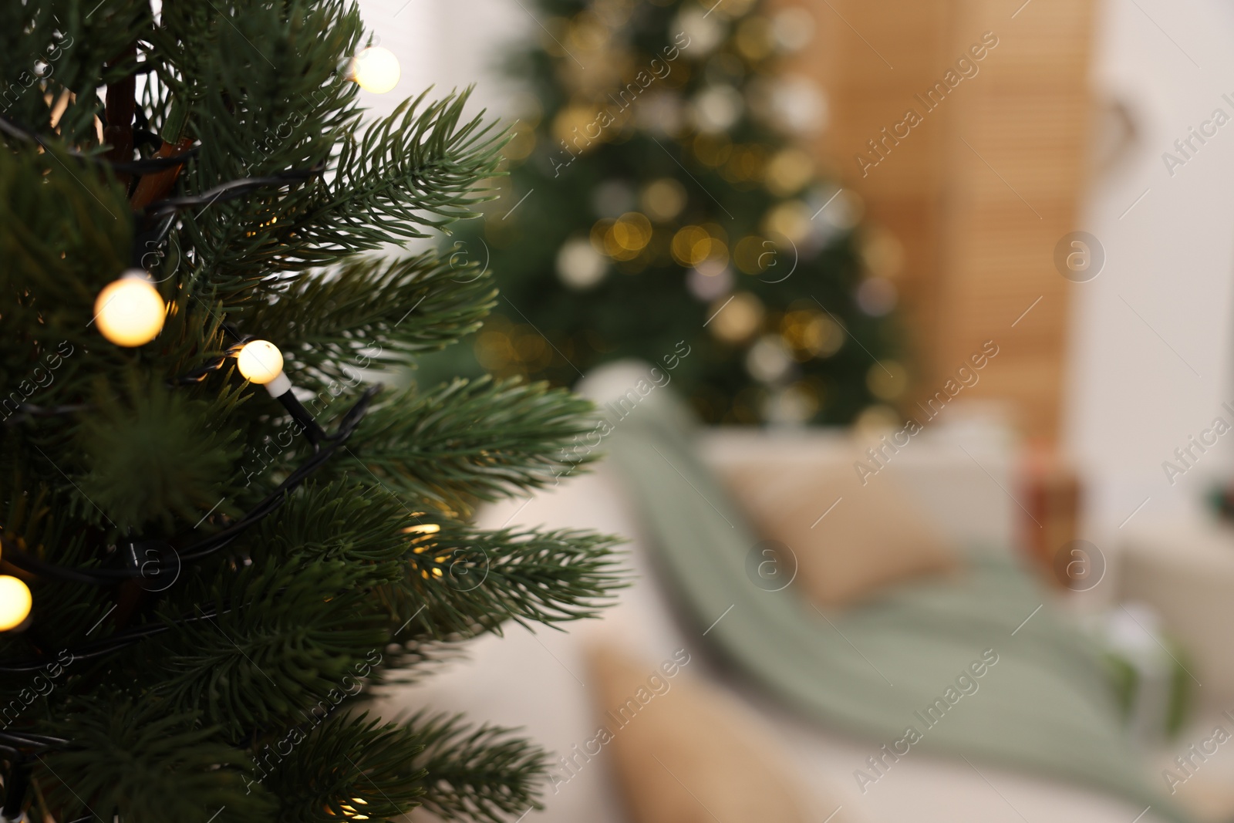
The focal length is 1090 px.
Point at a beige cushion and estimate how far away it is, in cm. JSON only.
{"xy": [838, 527], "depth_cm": 187.3}
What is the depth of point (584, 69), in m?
2.701
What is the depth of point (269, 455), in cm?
42.3
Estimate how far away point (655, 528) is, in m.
1.465
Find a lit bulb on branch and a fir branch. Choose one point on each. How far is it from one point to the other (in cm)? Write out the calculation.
Lit bulb on branch: at (275, 382), depth ~ 38.0 cm
Fir branch: at (473, 442), depth ~ 44.9 cm
Difference in the image plane ~ 6.4 cm
Depth difference = 44.9 - 38.0 = 6.9 cm
Straight-line distance = sqrt(difference in the image plane**2 + depth difference**2) = sqrt(6.4**2 + 6.9**2) = 9.4 cm
